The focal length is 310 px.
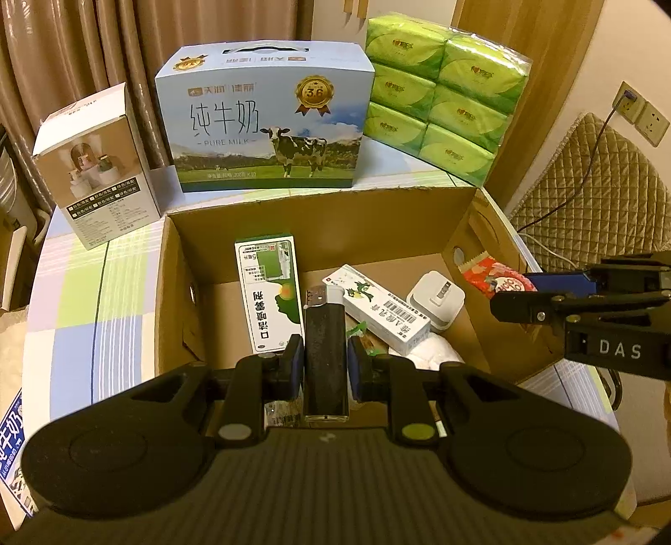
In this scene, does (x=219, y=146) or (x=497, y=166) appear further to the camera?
(x=497, y=166)

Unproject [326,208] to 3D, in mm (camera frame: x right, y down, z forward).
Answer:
(-1, -56, 296)

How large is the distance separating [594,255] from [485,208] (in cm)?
60.4

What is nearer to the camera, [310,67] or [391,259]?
[310,67]

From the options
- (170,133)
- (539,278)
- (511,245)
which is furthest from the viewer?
(170,133)

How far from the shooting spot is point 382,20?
0.37 meters

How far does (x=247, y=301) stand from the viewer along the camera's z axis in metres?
0.29

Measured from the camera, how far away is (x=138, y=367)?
292mm

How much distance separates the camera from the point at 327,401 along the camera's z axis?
12.1 cm

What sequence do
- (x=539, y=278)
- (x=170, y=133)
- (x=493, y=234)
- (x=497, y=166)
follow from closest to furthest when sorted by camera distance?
(x=539, y=278) → (x=493, y=234) → (x=170, y=133) → (x=497, y=166)

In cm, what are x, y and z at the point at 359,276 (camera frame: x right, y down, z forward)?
(3.5, 0.9, 34.5)

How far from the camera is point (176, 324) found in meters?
0.23

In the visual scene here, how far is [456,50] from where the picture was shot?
1.134 ft

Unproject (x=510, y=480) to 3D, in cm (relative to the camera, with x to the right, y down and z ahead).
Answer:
(3.3, 3.9, 4.0)

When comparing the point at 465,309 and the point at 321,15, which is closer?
the point at 465,309

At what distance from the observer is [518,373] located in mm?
276

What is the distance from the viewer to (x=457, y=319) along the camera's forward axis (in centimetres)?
36.4

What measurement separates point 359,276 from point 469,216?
0.15 m

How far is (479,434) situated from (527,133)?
3.024 ft

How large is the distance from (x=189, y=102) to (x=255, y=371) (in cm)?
36.0

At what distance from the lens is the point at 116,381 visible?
0.28 meters

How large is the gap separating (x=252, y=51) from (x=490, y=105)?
351 mm

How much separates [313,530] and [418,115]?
1.810ft
